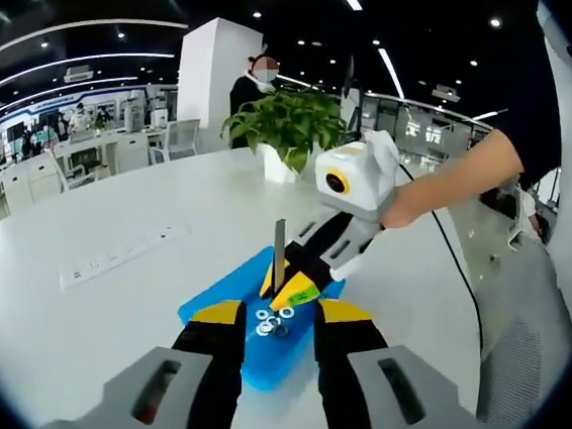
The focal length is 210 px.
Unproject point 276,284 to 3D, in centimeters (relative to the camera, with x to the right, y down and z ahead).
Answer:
(-0.9, 6.6, 19.4)

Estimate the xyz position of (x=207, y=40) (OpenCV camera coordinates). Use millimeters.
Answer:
(-1149, -2593, 2241)

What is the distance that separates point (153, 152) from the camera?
211.9cm

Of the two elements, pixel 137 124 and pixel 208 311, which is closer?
pixel 208 311

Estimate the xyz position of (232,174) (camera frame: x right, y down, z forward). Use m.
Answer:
(-0.202, -0.154, 0.787)

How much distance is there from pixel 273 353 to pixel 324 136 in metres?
0.57

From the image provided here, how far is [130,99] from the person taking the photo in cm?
384.3

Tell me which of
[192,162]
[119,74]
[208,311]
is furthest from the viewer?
[119,74]

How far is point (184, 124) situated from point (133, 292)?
2.37 meters

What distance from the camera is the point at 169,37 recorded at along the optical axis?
100.74 inches

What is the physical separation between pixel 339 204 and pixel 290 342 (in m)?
0.17

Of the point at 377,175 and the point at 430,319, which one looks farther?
the point at 430,319

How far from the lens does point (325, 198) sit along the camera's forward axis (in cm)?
23.5

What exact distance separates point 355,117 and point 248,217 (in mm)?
1695

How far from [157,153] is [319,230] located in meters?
2.56

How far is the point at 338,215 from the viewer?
0.23 metres

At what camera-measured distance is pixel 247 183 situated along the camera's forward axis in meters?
0.70

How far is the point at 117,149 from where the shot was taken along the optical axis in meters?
1.75

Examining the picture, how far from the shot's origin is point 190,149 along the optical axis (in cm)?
231.2

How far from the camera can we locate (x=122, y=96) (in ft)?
11.91

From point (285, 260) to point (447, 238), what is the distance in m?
0.50

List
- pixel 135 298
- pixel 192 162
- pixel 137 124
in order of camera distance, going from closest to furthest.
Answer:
pixel 135 298 → pixel 192 162 → pixel 137 124
